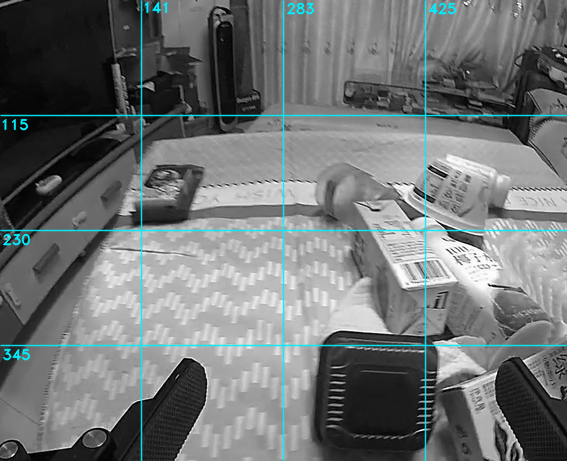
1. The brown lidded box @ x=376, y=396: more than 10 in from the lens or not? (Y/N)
N.
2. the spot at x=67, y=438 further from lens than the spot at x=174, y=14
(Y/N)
N.
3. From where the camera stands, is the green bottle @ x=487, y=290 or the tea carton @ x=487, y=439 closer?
The tea carton.
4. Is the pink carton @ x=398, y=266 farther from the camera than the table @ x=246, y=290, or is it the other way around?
The table.
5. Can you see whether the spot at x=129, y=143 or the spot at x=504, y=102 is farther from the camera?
The spot at x=504, y=102.
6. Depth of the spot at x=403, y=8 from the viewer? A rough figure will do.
91 in.
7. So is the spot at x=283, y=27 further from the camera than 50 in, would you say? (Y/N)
Y.
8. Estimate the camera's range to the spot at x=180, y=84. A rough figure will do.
86 in.
